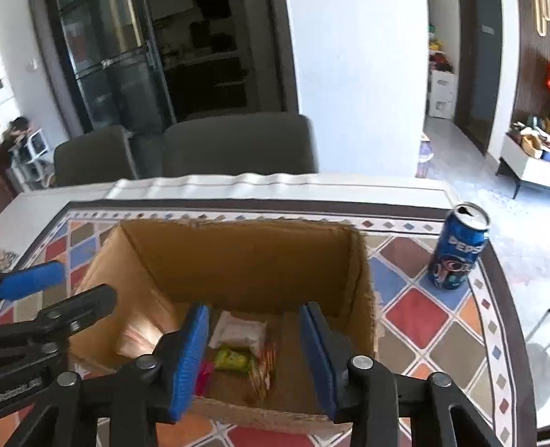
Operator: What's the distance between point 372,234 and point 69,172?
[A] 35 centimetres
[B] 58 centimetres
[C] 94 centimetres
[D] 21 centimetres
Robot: [C] 94 centimetres
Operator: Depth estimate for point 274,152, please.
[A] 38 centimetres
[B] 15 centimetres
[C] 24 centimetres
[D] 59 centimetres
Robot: [D] 59 centimetres
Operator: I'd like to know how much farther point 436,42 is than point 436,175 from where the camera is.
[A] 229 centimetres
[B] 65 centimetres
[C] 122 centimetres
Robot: [B] 65 centimetres
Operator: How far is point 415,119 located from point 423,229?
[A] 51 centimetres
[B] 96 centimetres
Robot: [B] 96 centimetres
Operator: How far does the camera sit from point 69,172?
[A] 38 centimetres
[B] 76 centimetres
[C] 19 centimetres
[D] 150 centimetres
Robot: [B] 76 centimetres
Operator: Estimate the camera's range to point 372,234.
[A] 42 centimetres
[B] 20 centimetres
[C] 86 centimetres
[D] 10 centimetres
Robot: [A] 42 centimetres
